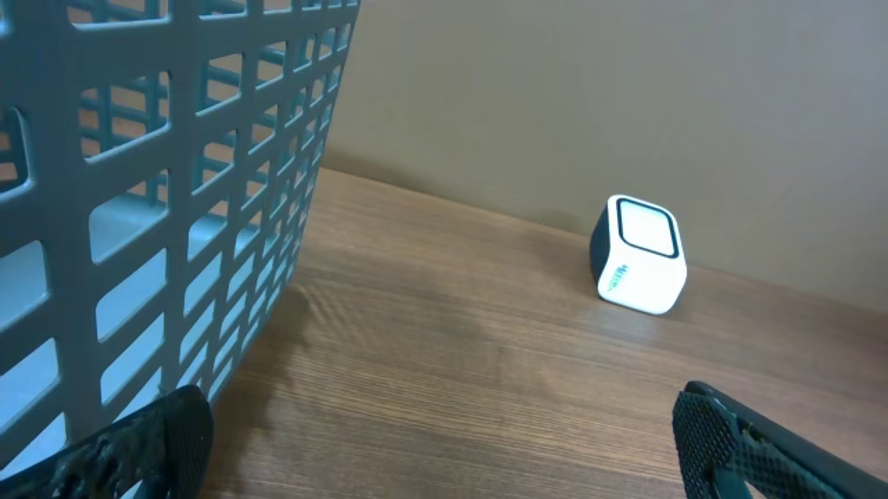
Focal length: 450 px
Looking at this frame, should the TCP go left to align with the scanner seen at (641, 257)? True or false?
false
What's the camera's distance to the scanner seen at (641, 257)?
0.482 metres
